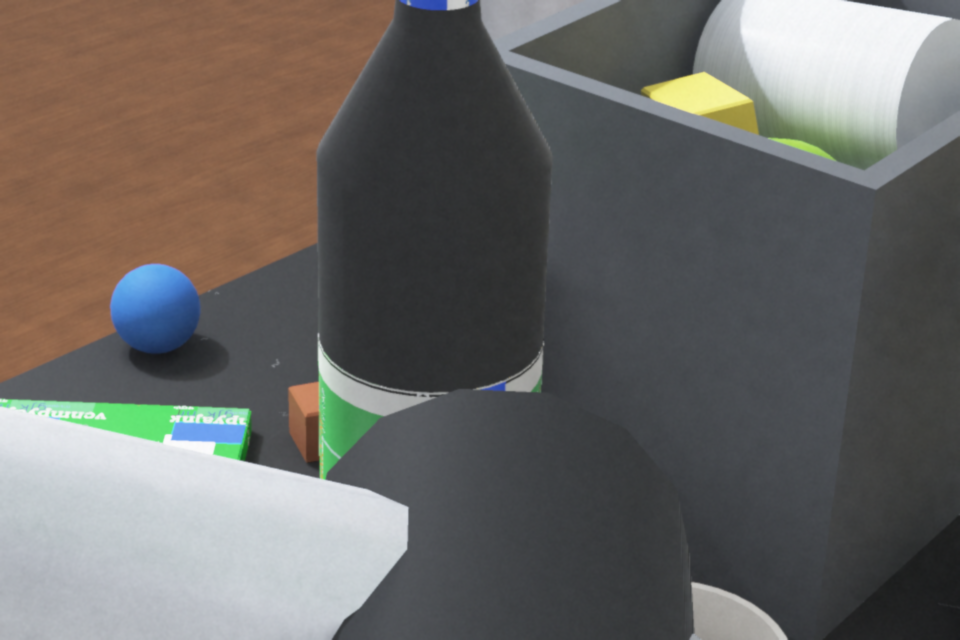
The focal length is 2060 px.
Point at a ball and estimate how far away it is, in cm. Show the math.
Location: (155, 308)
Edge pixels: (124, 277), (186, 339)
Apparent span = sqrt((186 - 124)**2 + (339 - 277)**2) = 88 px
True span ~ 4.5 cm
Depth = focal length * true span / apparent span = 2060 * 4.5 / 88 = 105.3 cm
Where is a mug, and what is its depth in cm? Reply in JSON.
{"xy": [836, 72], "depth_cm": 95.5}
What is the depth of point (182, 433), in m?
1.001
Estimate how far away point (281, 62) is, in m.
3.872
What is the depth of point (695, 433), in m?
0.889
